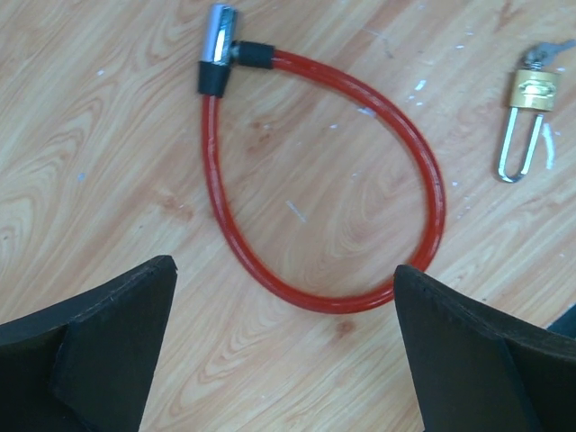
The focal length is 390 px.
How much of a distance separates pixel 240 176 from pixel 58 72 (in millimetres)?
163

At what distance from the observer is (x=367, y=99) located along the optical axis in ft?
0.929

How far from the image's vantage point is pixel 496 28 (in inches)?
11.06

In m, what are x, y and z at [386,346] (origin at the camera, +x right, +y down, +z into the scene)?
(0.082, 0.108, 0.322)

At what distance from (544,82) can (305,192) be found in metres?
0.187

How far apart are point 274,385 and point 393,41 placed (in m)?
0.291

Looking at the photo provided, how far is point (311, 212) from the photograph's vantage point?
30.7 cm

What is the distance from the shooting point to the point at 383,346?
0.322m

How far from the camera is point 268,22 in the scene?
0.939ft

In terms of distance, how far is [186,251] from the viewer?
1.036 feet

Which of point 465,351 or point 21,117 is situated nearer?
point 465,351

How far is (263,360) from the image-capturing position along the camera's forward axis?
32.8cm

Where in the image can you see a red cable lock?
(326,180)

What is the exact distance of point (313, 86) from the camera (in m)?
0.292

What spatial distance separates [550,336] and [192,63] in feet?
0.932

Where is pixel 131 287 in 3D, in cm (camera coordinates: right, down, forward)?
(-4.5, 2.1, 11.0)

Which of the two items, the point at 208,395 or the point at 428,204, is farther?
the point at 208,395

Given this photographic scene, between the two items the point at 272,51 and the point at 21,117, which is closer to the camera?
the point at 272,51
